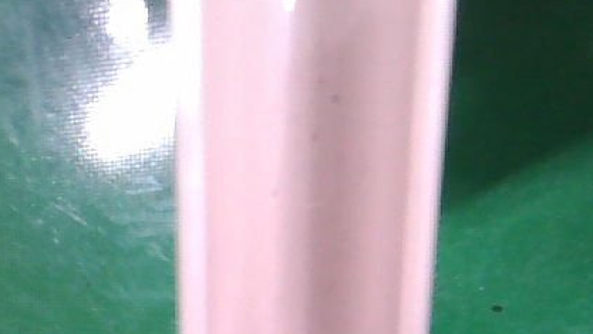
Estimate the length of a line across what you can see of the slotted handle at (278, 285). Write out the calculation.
True size ≈ 3.5 cm
Endpoints: (179, 285), (431, 285)
Apparent size = 431 − 179 = 252 px
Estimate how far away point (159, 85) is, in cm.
16.1
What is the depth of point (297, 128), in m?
0.11
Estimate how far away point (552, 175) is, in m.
0.17
